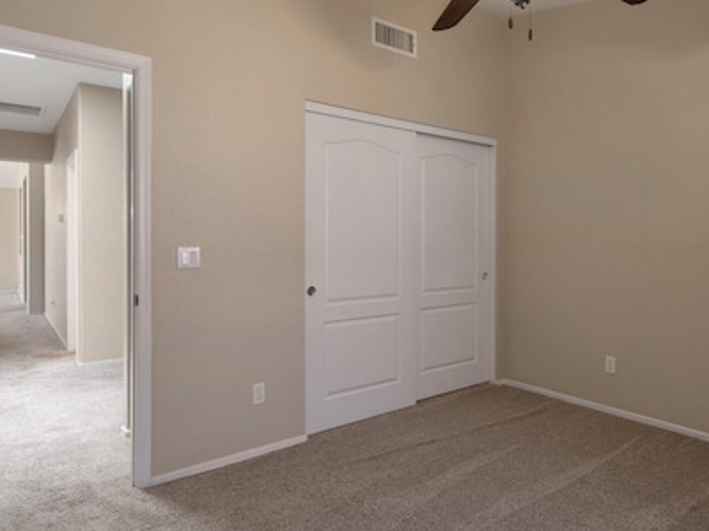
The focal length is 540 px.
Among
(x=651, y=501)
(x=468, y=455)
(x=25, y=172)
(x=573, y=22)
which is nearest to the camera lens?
(x=651, y=501)

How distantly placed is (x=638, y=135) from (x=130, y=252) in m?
3.24

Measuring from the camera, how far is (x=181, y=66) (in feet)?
9.11

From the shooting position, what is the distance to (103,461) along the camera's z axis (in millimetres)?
3168

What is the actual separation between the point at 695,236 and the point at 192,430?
3.19 metres

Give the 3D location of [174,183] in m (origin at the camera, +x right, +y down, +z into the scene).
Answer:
(-0.89, -0.42, 2.79)

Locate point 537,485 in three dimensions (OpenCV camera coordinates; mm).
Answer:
(928, 1106, 2686)

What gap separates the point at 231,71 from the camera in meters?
2.92

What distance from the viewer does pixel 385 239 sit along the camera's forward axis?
12.2ft

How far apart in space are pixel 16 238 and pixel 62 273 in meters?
7.05

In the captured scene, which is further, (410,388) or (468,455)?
(410,388)

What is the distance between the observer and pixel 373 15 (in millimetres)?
3453

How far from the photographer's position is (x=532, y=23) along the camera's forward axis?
159 inches

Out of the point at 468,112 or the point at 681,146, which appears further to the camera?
the point at 468,112

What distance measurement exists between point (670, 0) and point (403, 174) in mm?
2071

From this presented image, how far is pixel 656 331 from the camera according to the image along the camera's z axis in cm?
349

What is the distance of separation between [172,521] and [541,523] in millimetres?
1610

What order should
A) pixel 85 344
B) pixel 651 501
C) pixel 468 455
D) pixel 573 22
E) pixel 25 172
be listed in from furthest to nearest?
pixel 25 172, pixel 85 344, pixel 573 22, pixel 468 455, pixel 651 501

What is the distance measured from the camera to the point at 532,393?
4.18m

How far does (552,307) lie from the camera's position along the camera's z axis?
4.09 metres

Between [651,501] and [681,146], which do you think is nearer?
[651,501]

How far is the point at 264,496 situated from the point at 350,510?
44 centimetres

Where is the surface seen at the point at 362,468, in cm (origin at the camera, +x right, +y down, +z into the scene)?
(5, 108, 295)
